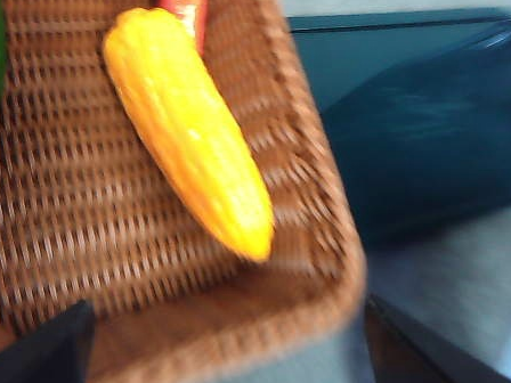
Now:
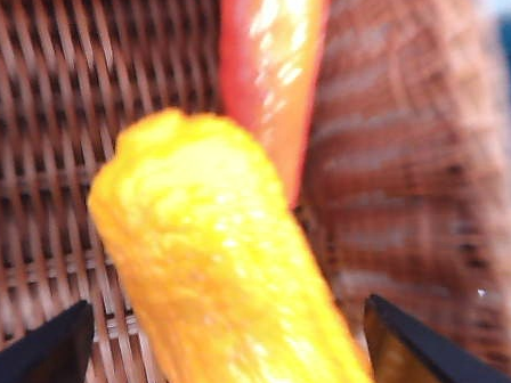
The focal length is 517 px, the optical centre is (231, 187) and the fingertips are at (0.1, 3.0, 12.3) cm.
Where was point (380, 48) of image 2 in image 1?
out of view
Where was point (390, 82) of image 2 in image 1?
[236, 11]
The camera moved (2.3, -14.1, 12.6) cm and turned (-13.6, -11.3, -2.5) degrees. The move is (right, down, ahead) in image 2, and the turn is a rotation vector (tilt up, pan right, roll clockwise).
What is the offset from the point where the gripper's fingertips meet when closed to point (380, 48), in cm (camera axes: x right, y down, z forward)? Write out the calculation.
In image 1: out of view, so can't triangulate
Depth by eye ~ 13.8 cm
Right of the camera = (x - centre x) * depth / focal length = (380 - 231) * 13.8 / 517 = 4.0 cm
Down from the camera = (y - centre y) * depth / focal length = (48 - 187) * 13.8 / 517 = -3.7 cm
Offset = (right, down, depth) - fingertips = (4.0, -3.7, 13.8) - (0.1, 3.0, 12.3) = (3.9, -6.7, 1.5) cm
Between the fingers? no
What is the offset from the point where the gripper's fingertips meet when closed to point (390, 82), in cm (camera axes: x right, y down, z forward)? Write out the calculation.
In image 1: (236, 11)
Lens distortion: small
With the camera's turn undone = (236, 11) rotated by (13.6, 11.3, 2.5) degrees = (359, -145)
Shift in y = -145 - 82 = -227 px
Pixels from centre = -145 - 187 = -332 px
Depth = (focal length * move down - pixels from centre * move ahead) / shift = (517 * (-14.1) - (-332) * 12.6) / (-227) = (-7289.7 - (-4183.2)) / (-227) = -3106.5 / (-227) = 13.7 cm
Right of the camera = (x - centre x) * depth / focal length = (390 - 231) * 13.7 / 517 = 4.2 cm
Down from the camera = (y - centre y) * depth / focal length = (82 - 187) * 13.7 / 517 = -2.8 cm
Offset = (right, down, depth) - fingertips = (4.2, -2.8, 13.7) - (0.1, 3.0, 12.3) = (4.1, -5.8, 1.4) cm
Between the fingers? no
